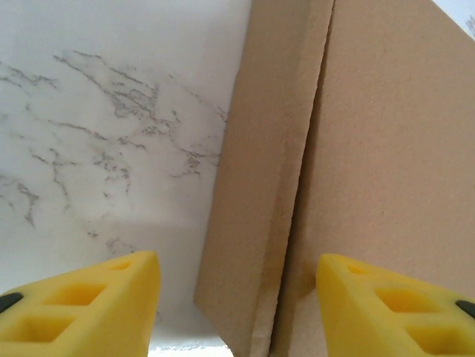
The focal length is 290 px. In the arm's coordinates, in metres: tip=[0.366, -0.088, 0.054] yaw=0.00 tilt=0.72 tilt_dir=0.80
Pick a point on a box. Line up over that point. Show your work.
Box: at (383, 176)
Spot straight below the gripper: (190, 240)
Error right in the picture ~ 0.064 m
Error up in the picture ~ 0.030 m
Picture right, in the arm's axes = (cos(yaw), sin(yaw)) = (cos(0.00), sin(0.00)) = (1.000, 0.000)
Picture up, in the arm's axes = (-sin(yaw), cos(yaw)) = (0.000, 1.000)
Move = error right * picture right + error up * picture up = 0.064 * (1.000, 0.000) + 0.030 * (0.000, 1.000) = (0.064, 0.030) m
Target = tip + move = (0.366, -0.088) + (0.064, 0.030) = (0.430, -0.058) m
Length of the move = sqrt(0.064**2 + 0.030**2) = 0.071 m
Lined up before the move (within 0.02 m)? 0.071 >= 0.02, so no
